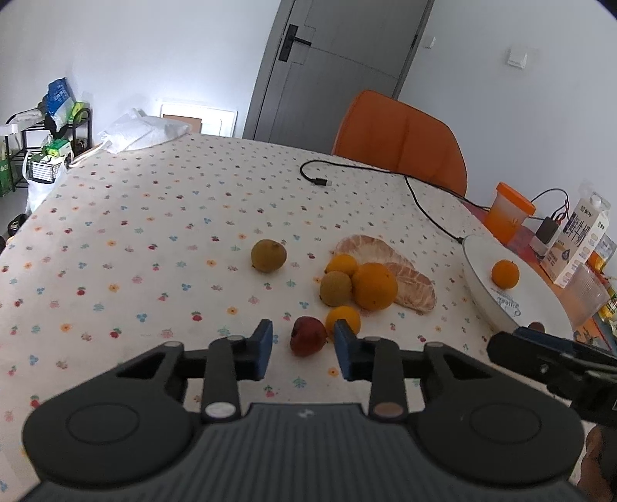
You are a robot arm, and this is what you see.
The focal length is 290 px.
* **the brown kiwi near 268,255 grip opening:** 2.8 cm
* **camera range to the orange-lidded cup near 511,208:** 46.2 cm
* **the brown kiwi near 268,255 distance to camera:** 21.9 cm
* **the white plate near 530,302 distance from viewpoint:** 31.4 cm
